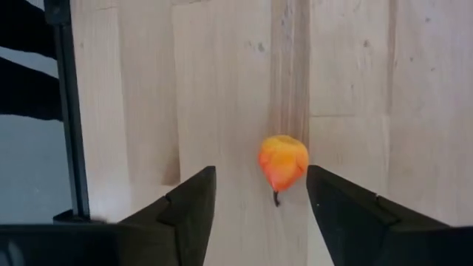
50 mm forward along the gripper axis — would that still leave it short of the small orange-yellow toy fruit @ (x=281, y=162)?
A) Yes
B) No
B)
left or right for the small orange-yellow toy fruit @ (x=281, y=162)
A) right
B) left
A)
